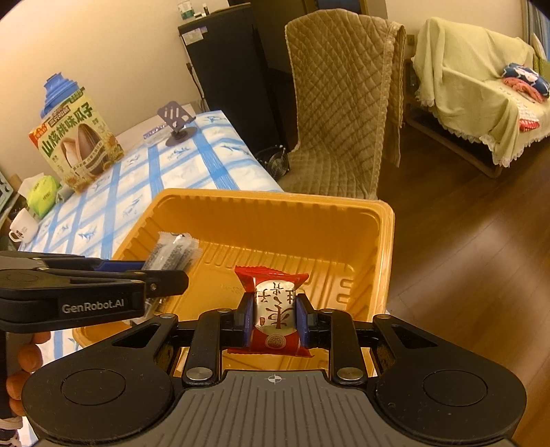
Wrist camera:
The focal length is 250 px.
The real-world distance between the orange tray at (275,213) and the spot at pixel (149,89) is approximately 48.2 in.
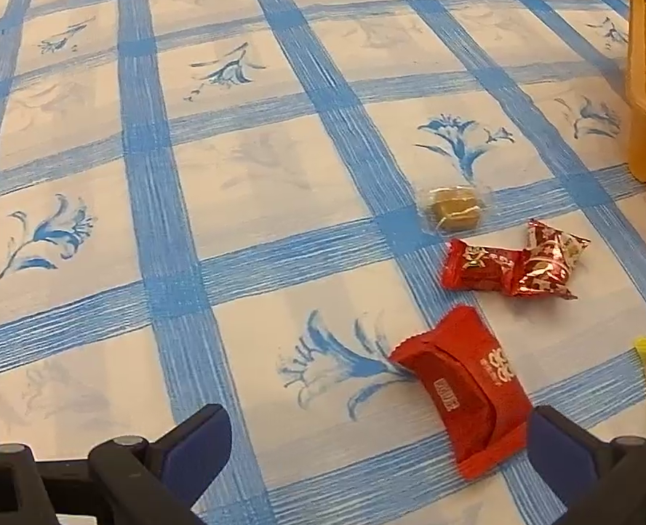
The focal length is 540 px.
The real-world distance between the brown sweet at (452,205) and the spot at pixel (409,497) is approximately 5.8 in.
